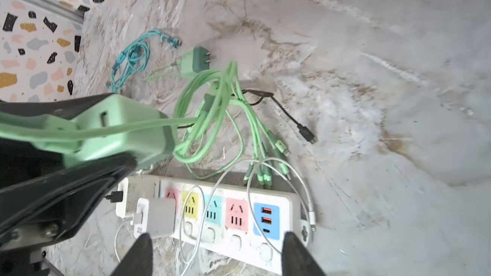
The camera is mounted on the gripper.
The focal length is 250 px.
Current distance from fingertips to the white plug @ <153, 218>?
roughly 29.6 centimeters
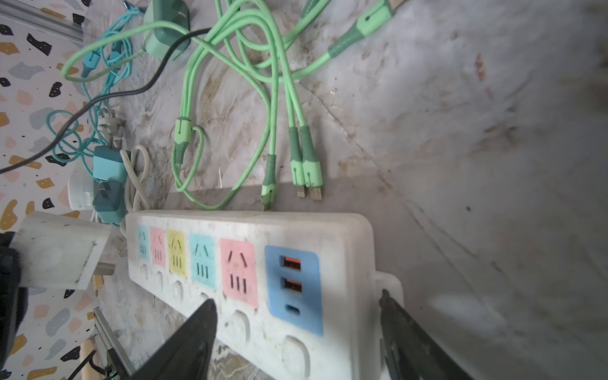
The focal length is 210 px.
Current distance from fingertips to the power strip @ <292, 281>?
roughly 1.2 centimeters
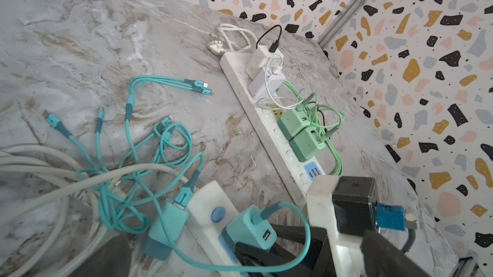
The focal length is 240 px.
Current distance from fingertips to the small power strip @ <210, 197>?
roughly 20.0 centimeters
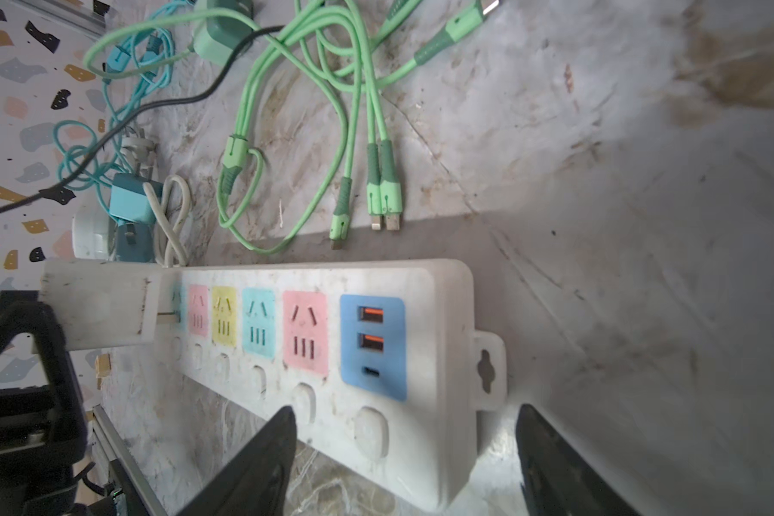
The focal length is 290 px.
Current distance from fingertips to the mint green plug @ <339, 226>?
roughly 9.6 centimeters
